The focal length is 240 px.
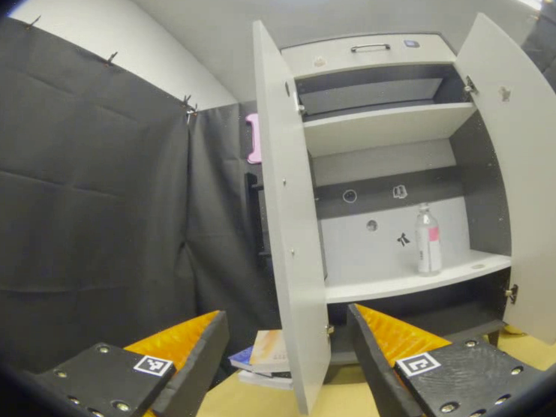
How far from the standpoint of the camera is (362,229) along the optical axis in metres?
0.717

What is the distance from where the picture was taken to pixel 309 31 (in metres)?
1.825

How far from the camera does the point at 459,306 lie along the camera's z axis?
0.525 m

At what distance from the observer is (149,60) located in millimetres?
1396

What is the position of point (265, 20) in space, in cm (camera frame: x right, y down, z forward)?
(-14.0, -210.0, 167.7)

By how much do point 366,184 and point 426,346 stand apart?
692 millimetres

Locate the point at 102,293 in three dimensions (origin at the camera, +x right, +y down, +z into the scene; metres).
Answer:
(-0.614, 0.354, 0.628)

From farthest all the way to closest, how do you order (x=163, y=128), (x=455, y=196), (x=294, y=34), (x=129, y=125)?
(x=294, y=34), (x=163, y=128), (x=129, y=125), (x=455, y=196)

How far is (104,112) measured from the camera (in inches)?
29.05

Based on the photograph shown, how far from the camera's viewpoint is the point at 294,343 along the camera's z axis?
0.270m

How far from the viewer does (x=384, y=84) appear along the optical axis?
1.897 ft

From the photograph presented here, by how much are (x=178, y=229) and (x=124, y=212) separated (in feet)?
1.046

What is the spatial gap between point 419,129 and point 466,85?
0.729ft

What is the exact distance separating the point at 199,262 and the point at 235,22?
2.468 meters

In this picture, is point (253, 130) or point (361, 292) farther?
point (253, 130)

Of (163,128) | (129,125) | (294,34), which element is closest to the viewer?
(129,125)

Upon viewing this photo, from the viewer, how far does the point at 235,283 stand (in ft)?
3.529

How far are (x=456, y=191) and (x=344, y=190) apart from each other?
0.396 meters

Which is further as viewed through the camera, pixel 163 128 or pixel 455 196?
pixel 163 128

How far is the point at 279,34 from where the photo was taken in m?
1.884

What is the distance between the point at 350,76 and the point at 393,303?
0.790 metres

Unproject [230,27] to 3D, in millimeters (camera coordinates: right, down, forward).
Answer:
(-501, -2079, 1745)

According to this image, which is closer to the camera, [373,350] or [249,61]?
[373,350]
